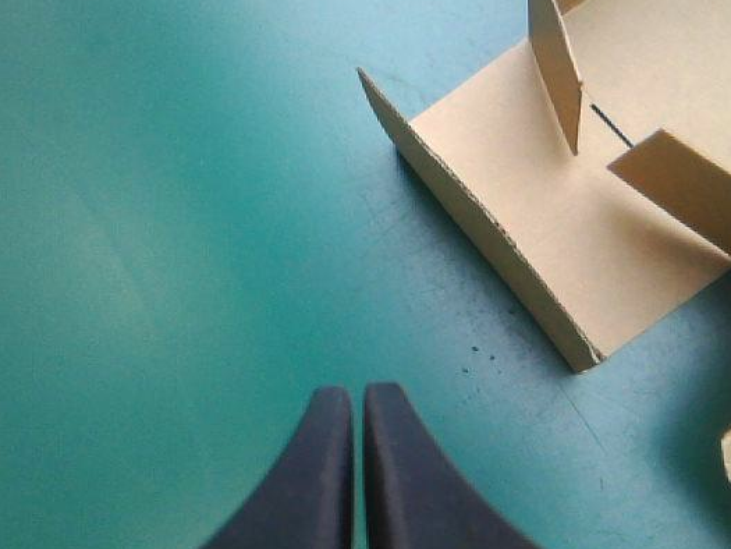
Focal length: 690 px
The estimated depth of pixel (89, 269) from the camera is 18 inches.
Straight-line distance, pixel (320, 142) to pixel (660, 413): 10 inches.
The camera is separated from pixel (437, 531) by 3 inches.
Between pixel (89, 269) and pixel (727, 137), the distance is 16 inches.
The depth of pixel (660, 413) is 15 inches.
